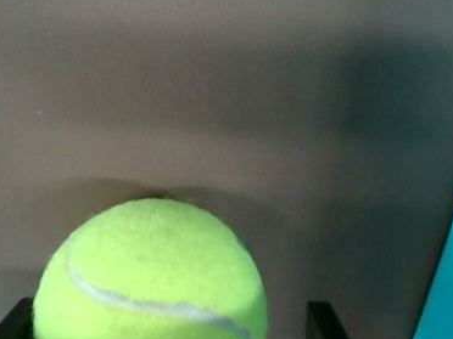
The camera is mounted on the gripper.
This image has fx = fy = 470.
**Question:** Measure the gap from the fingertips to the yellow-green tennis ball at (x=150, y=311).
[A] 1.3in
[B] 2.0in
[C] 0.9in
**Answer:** B

